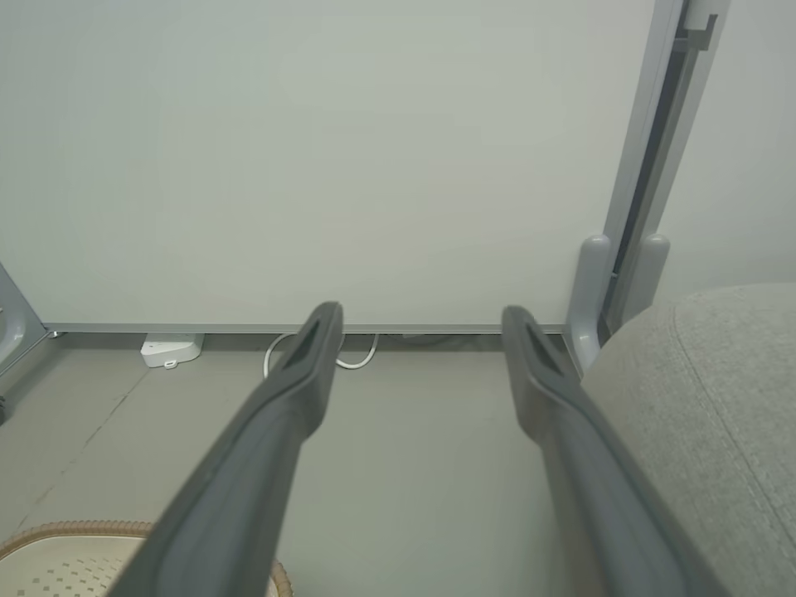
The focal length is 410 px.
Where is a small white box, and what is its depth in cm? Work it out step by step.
Position in the image: (167, 349)
Opposite edges: (141, 351), (201, 351)
Size in pixels = 201 - 141 = 60 px
Actual size ≈ 10.0 cm
Depth = focal length * actual size / size in pixels = 410 * 10.0 / 60 = 68.3 cm
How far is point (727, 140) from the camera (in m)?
0.474
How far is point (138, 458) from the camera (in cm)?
56.8
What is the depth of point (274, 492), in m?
0.068
